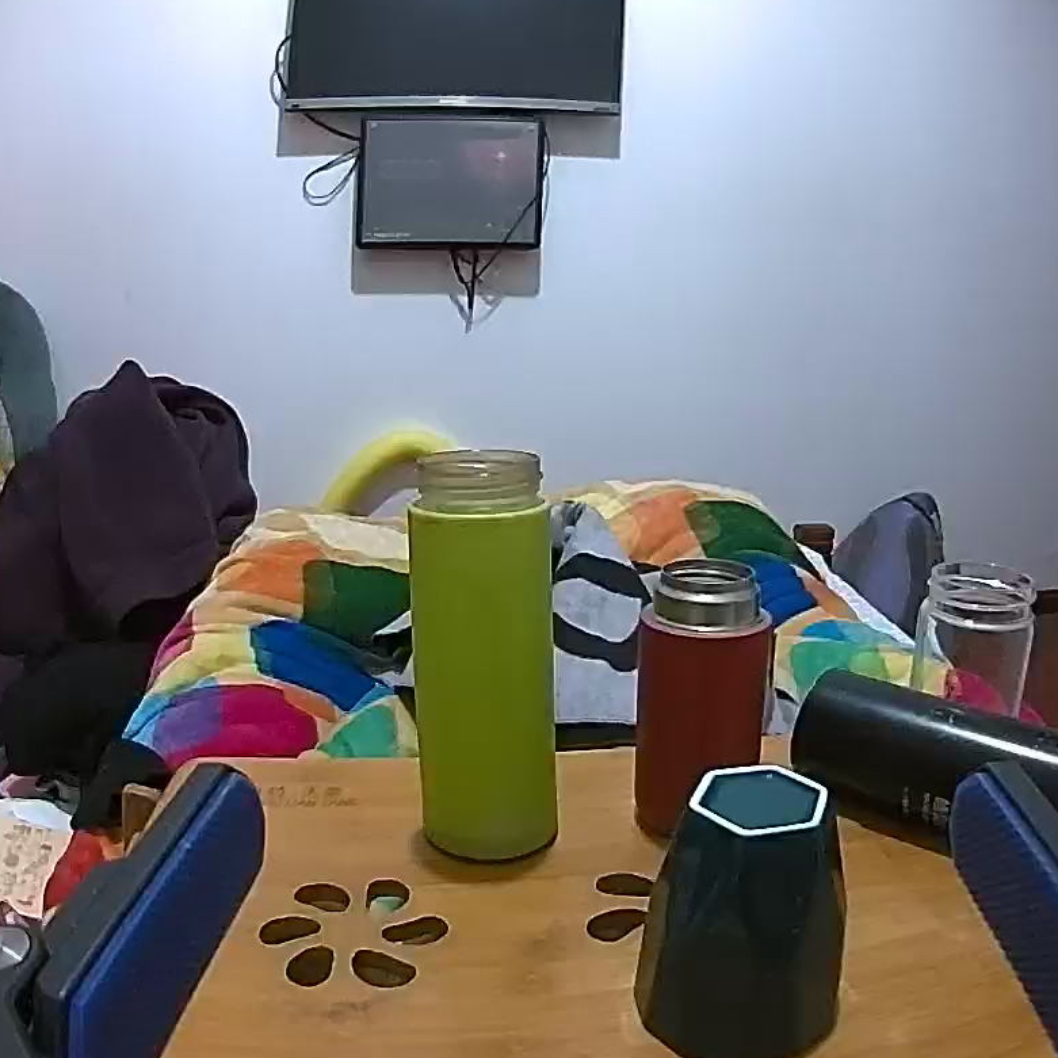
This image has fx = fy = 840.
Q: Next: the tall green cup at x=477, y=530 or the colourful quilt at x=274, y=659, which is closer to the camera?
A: The tall green cup.
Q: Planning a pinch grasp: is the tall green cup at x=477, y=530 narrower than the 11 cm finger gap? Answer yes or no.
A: Yes.
